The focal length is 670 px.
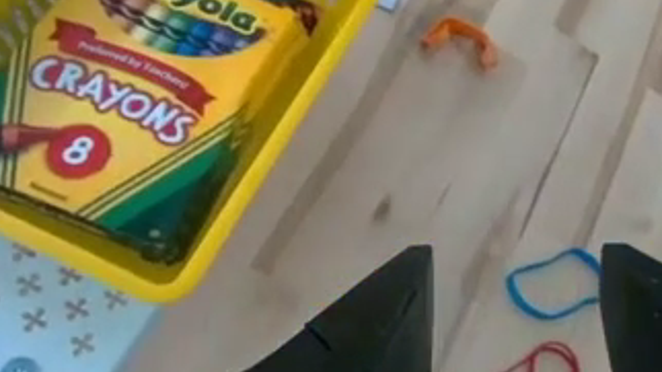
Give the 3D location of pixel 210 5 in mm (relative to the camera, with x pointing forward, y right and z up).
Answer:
(242, -41, 63)

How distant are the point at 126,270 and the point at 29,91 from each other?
0.079 metres

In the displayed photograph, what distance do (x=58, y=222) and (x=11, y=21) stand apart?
0.073 meters

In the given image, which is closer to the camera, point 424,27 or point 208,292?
point 208,292

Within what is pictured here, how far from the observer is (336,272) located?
384mm

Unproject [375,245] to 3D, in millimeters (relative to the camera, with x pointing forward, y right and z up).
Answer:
(393, 27, -35)

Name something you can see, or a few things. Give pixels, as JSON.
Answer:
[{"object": "yellow basket", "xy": [243, 177]}]

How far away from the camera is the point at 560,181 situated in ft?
1.402

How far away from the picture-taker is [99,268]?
6.92 inches

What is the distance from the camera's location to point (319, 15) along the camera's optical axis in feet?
0.876

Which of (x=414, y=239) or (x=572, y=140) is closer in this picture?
(x=414, y=239)

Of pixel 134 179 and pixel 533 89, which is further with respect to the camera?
pixel 533 89

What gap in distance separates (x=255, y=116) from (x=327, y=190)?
173 millimetres

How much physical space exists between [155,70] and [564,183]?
0.957ft

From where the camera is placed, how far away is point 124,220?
0.691ft

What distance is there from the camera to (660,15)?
50.0 centimetres

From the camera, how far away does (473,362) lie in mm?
376

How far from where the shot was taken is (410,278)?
0.090 metres
